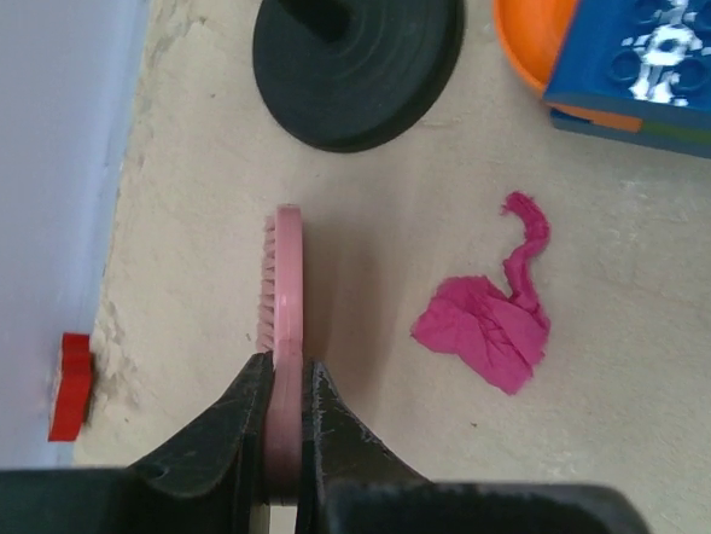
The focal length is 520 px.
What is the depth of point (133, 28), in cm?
34.1
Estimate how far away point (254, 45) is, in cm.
26.9
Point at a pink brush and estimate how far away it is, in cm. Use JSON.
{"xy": [286, 280], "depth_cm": 18.4}
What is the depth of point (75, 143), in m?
0.34
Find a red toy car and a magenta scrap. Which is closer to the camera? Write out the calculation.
Red toy car: at (74, 387), depth ≈ 34.4 cm
Magenta scrap: at (484, 328), depth ≈ 21.0 cm
Depths: 21.0 < 34.4
Answer: magenta scrap
